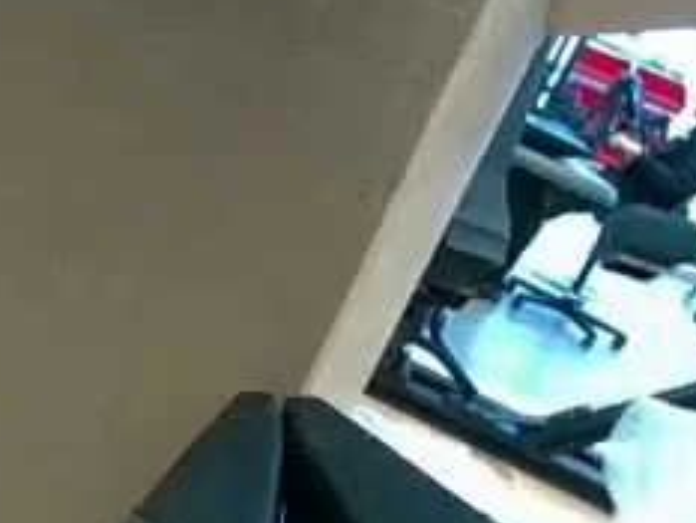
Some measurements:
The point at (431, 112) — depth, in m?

0.109 metres, roughly.

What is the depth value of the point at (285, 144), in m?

Somewhere near 0.109 metres.

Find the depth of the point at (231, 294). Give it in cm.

Around 11.1 centimetres.

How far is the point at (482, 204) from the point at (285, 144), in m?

About 0.635 metres apart.

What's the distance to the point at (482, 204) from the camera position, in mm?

The point at (482, 204) sits about 735 millimetres away.

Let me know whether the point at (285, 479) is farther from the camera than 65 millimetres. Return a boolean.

true

